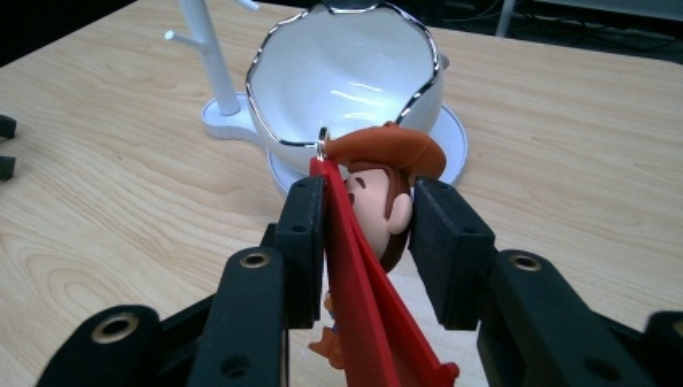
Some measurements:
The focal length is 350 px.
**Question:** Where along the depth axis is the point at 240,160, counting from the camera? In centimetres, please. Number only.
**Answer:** 31.9

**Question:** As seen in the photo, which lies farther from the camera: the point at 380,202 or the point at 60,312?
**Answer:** point at 60,312

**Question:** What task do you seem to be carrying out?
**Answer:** I seem to be moving a small figurine keychain toward a white bowl, perhaps to put it inside.

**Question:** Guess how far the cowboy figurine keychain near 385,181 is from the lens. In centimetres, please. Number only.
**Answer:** 10.7

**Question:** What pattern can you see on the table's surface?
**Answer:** Light wood grain

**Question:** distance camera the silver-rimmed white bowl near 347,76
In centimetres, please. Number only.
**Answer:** 30.7

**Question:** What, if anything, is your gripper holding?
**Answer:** It is holding a figurine keychain with a brown hat and a red strap.

